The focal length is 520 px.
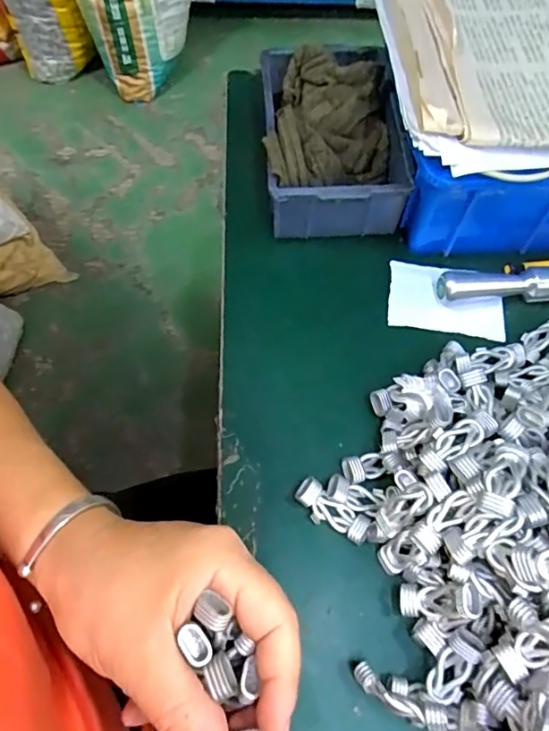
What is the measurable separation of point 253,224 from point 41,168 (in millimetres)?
1287

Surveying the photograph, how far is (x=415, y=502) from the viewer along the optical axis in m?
0.26

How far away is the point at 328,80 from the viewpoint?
1.158ft

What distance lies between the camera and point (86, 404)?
1.12 metres

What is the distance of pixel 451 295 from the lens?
0.34 meters

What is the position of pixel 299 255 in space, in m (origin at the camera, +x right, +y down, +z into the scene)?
(0.018, -0.080, 0.378)

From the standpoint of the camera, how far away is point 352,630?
0.903 ft

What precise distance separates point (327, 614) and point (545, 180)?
27.3 centimetres

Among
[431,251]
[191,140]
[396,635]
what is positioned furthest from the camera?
[191,140]

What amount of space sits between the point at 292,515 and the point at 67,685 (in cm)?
13.9

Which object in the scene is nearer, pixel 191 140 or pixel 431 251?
pixel 431 251

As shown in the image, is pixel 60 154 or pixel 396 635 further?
pixel 60 154

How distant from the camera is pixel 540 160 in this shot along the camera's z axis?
0.948ft

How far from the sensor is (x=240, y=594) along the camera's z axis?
20.2 centimetres

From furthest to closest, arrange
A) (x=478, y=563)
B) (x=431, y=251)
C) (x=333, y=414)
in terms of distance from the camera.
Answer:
(x=431, y=251), (x=333, y=414), (x=478, y=563)

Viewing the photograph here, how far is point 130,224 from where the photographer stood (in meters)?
1.29

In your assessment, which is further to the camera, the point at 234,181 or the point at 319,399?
the point at 234,181

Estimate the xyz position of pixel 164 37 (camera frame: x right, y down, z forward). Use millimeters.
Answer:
(-296, -878, 1403)

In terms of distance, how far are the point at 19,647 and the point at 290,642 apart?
0.343ft

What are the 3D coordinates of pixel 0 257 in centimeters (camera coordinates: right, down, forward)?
(-60.0, -23.6, 114.7)

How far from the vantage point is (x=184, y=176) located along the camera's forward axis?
1.36 metres

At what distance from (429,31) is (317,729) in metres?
0.39

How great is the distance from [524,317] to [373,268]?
0.359ft
